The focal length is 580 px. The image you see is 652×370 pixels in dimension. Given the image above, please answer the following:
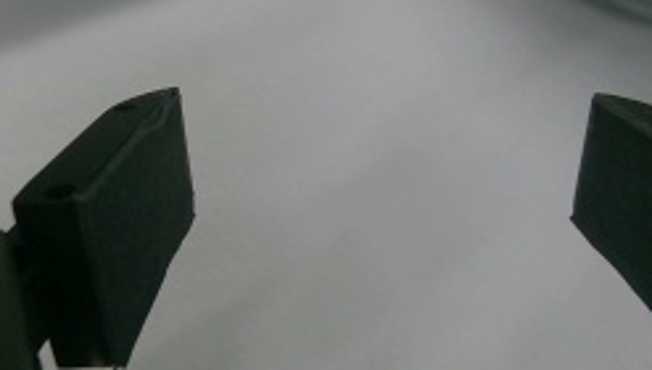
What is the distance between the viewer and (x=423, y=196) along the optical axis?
0.567 feet

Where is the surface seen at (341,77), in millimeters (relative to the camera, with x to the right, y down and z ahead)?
(5, -36, 188)

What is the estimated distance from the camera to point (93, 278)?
75mm

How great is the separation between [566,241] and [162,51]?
0.139m

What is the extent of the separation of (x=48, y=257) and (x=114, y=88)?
0.371 feet

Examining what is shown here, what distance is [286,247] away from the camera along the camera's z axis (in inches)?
6.34

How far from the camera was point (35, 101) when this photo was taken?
171 millimetres

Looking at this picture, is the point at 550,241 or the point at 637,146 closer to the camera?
the point at 637,146

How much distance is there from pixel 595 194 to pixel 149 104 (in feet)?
0.258

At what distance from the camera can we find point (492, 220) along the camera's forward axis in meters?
0.172

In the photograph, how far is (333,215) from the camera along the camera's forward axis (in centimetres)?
16.7

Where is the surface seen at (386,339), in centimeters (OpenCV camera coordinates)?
(1.6, 4.0, 15.4)

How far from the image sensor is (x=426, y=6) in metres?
0.206

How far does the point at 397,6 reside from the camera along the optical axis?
0.671 feet

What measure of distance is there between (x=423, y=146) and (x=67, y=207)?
0.415 ft

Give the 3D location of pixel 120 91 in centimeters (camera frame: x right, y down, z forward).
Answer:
(-6.3, -2.9, 17.6)

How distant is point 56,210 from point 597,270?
151 millimetres

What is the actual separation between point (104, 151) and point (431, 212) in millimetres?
109

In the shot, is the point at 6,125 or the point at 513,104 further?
the point at 513,104

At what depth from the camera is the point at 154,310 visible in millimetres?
150

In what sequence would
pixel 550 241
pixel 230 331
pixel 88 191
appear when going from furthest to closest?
1. pixel 550 241
2. pixel 230 331
3. pixel 88 191

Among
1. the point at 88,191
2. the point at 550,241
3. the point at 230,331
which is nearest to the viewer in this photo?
the point at 88,191

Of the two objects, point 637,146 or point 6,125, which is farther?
point 6,125
